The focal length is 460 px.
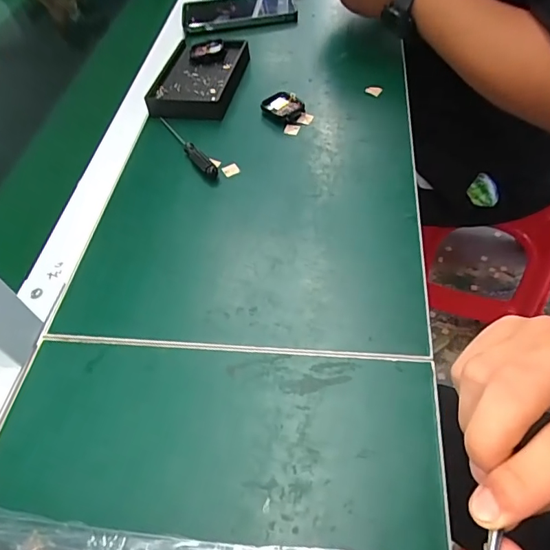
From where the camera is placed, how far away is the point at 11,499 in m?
0.29

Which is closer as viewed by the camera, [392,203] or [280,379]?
[280,379]

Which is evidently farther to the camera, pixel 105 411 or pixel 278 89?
pixel 278 89

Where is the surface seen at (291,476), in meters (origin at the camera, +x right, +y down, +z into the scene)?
(0.010, 0.126, 0.285)

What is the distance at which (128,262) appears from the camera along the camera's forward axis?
0.40m

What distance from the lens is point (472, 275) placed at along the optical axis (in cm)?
128.1

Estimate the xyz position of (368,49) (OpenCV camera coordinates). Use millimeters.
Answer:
(120, -291, 590)

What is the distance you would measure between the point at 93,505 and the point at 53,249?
0.23m

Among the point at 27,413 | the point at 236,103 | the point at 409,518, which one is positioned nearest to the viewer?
the point at 409,518

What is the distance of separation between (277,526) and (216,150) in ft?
1.16

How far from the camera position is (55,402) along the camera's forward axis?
0.34 meters

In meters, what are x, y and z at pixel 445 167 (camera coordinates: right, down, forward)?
(0.256, -0.161, 0.685)

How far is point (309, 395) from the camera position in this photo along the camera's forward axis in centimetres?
31.4

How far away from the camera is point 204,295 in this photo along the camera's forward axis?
370 millimetres

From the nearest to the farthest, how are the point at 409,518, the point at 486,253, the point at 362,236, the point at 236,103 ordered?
1. the point at 409,518
2. the point at 362,236
3. the point at 236,103
4. the point at 486,253

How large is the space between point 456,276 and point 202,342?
1.12 meters

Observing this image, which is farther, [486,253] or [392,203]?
[486,253]

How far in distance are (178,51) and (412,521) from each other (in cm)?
56.5

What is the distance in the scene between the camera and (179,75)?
550 mm

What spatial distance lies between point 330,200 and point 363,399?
7.60 inches

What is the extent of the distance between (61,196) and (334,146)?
1.266ft

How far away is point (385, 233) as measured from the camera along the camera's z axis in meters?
0.40

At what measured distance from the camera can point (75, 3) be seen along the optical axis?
4.561ft
